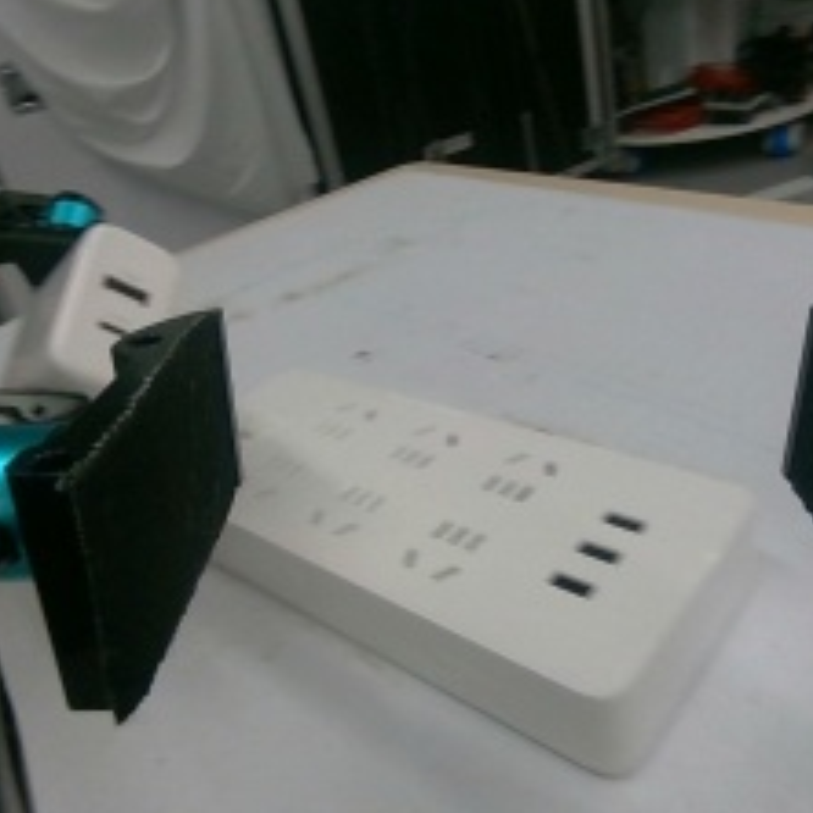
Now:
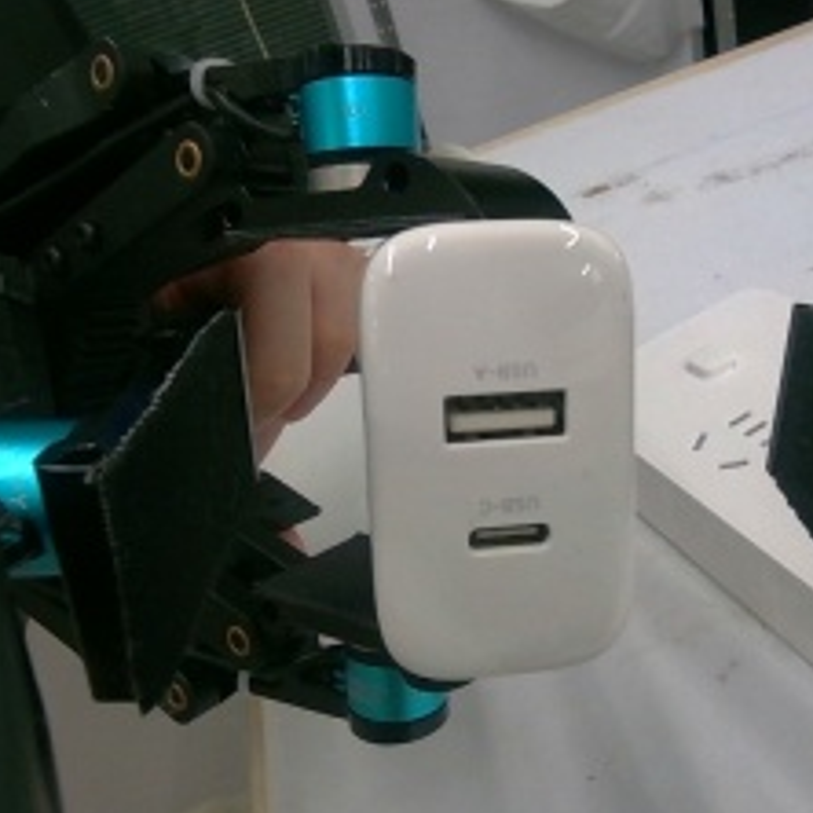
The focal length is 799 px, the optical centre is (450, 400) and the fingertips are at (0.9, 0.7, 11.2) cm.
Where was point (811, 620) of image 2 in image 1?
[331, 596]
